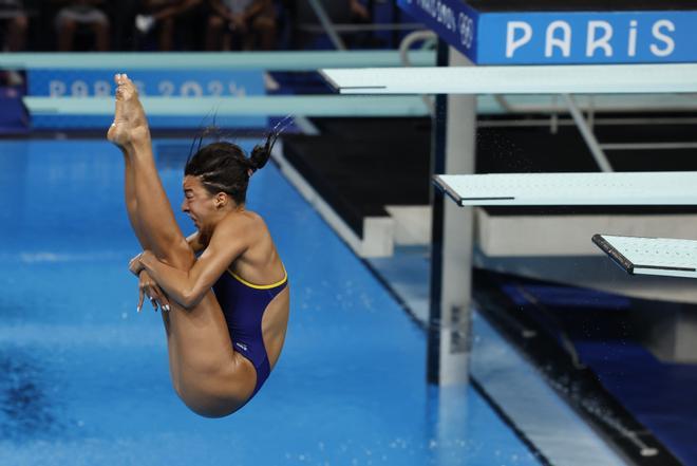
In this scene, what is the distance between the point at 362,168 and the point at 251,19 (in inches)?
317

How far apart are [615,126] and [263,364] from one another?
1116 centimetres

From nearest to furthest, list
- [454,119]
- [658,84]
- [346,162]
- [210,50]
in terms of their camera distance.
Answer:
[658,84] → [454,119] → [346,162] → [210,50]

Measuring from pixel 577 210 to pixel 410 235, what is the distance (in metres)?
2.79

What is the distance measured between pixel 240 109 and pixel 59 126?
8.24 metres

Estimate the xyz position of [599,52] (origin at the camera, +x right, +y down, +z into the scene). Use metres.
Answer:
(0.83, -0.60, 9.44)

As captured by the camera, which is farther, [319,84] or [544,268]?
[319,84]

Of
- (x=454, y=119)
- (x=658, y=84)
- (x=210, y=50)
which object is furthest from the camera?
(x=210, y=50)

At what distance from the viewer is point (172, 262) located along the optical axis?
821 centimetres

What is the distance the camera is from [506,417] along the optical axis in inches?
493

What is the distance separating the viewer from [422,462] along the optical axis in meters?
11.5

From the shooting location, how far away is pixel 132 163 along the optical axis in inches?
310

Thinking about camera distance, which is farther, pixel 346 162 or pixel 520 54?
pixel 346 162

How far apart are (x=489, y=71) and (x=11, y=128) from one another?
14479 mm

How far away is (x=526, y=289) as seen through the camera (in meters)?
16.7

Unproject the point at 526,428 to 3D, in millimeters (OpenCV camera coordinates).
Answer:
(764, 839, 12266)

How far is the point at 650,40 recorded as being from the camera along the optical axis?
9344 millimetres

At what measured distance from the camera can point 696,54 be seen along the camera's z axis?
30.7 ft

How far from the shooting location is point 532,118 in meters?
21.0

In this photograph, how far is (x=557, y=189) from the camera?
26.7 ft

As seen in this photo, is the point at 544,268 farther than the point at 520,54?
Yes

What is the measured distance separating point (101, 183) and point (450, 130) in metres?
8.14

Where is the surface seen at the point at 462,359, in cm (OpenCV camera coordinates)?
(53, 59, 1334)
